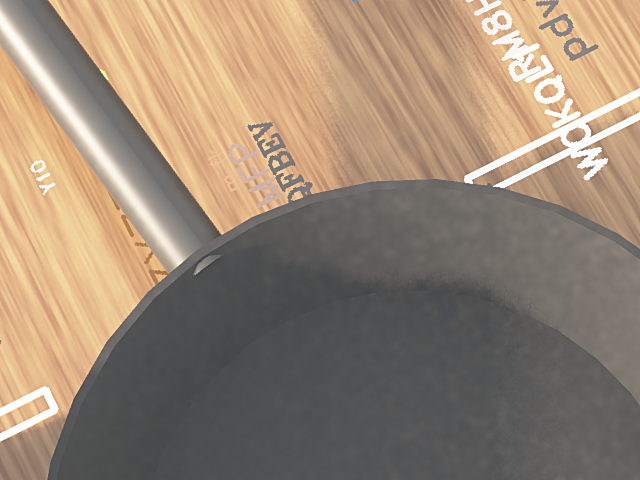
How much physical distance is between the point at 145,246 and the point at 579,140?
0.160 meters

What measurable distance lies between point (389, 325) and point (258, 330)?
0.149ft

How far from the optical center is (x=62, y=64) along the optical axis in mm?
548

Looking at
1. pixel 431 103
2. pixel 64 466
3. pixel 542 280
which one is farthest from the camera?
pixel 431 103

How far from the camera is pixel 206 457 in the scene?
0.566m

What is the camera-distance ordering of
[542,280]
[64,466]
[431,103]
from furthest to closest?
[431,103] → [542,280] → [64,466]

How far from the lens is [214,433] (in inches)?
22.38

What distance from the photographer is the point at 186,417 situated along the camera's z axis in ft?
1.870

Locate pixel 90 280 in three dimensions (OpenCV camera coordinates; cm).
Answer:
(-8.1, 1.4, 58.8)

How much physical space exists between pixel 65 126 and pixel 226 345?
0.092 meters

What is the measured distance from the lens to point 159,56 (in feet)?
2.009

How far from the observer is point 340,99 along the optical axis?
0.608 m

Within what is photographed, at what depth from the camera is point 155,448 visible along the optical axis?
1.847 feet

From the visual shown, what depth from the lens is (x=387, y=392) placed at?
22.55 inches

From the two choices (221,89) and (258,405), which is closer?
(258,405)

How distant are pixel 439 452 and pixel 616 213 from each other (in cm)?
10.8

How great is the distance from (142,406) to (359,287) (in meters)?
0.086

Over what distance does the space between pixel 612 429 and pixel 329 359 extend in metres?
0.099

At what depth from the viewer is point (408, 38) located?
615mm

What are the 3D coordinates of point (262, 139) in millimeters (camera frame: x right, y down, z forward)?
(-21, -36, 603)

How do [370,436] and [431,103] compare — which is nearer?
[370,436]

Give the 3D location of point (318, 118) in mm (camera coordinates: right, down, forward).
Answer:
(-1, -44, 606)
